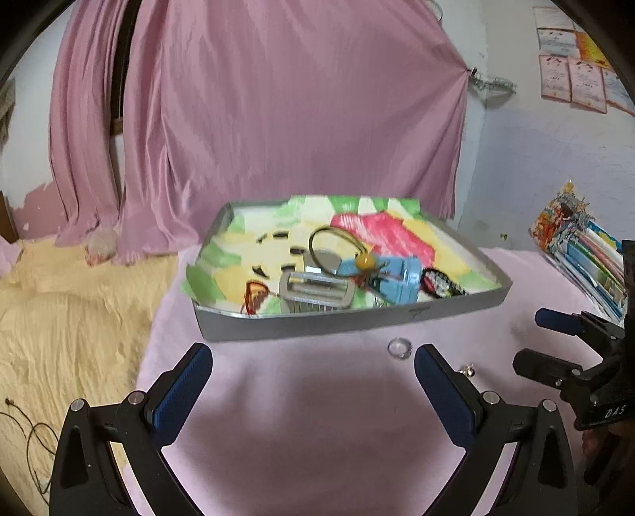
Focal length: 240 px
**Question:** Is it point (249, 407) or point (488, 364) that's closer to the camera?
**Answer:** point (249, 407)

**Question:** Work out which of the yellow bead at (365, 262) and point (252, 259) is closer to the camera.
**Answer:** yellow bead at (365, 262)

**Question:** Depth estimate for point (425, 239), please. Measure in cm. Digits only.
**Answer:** 36.4

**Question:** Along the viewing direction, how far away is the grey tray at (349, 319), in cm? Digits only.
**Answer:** 18.4

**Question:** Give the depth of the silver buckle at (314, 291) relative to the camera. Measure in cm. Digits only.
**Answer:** 20.2

